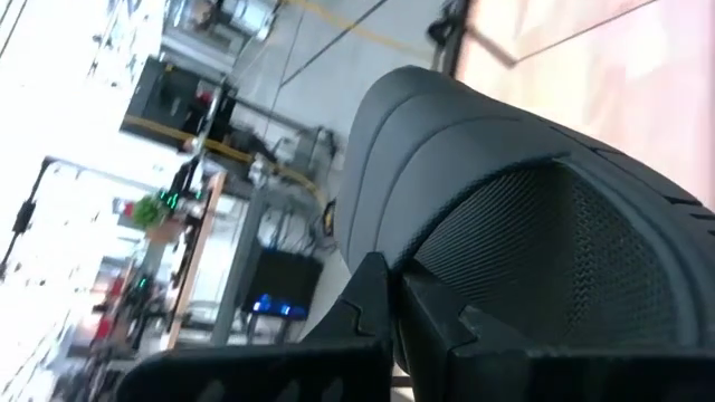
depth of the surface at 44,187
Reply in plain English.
From the viewpoint of this photo, the surface at 44,187 is 260.5 cm away.
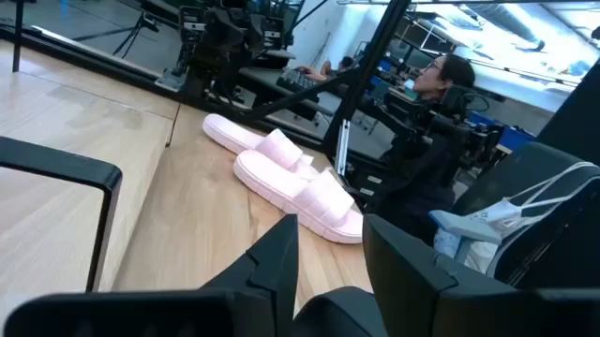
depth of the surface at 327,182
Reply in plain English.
From the viewpoint of this photo, the surface at 327,182 is 47.3 cm away.
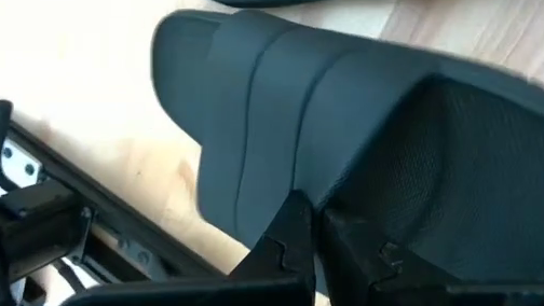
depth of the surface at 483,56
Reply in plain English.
From the viewpoint of this photo, the surface at 483,56 is 17.1 cm away.
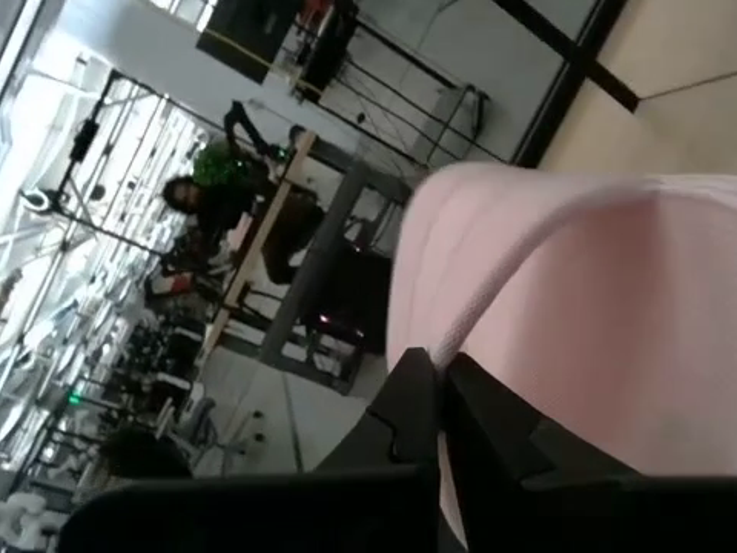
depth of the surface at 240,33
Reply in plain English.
From the viewpoint of this photo, the surface at 240,33 is 253.7 cm away.
